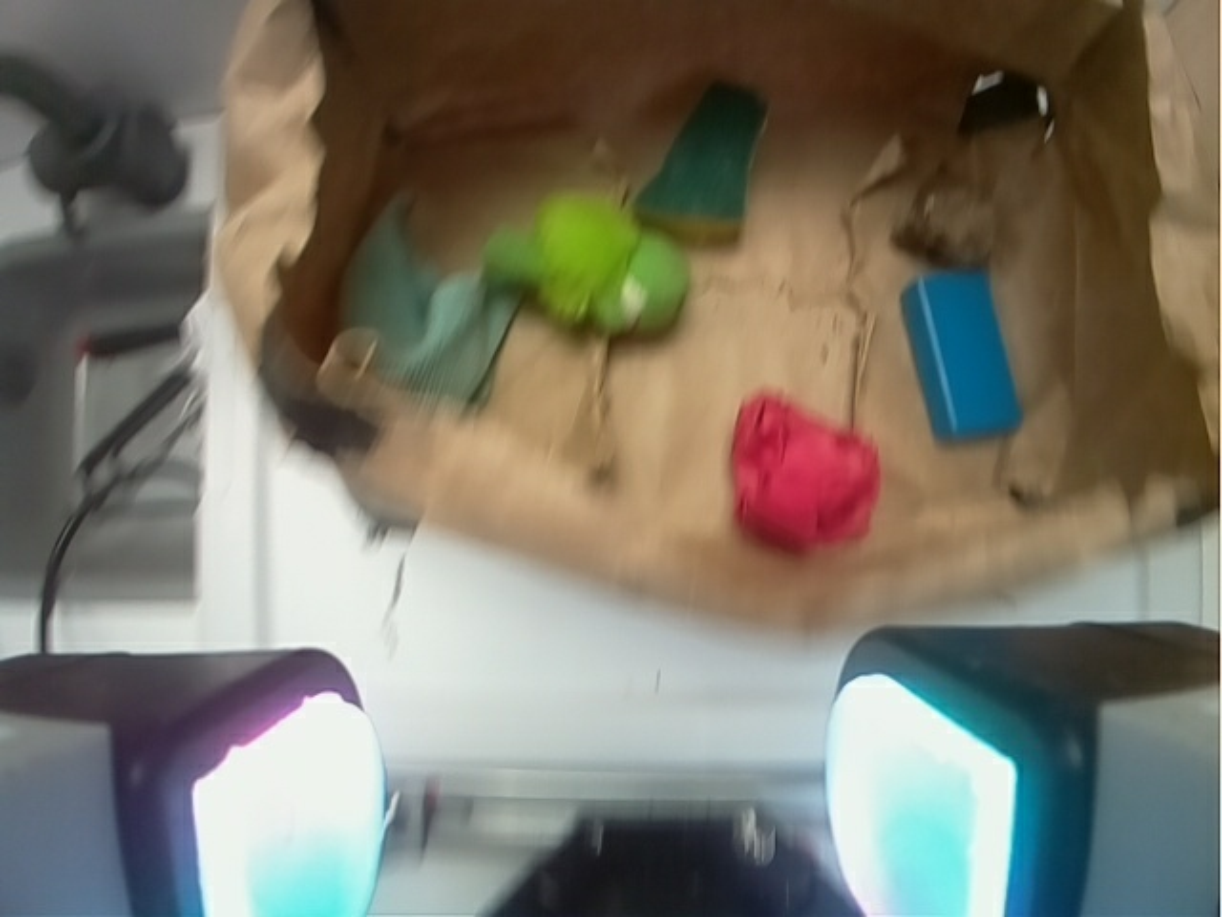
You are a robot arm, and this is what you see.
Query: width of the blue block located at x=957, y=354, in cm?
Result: 3.4
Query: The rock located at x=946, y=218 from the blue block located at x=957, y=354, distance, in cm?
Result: 4.9
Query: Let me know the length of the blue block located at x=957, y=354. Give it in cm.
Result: 6.4
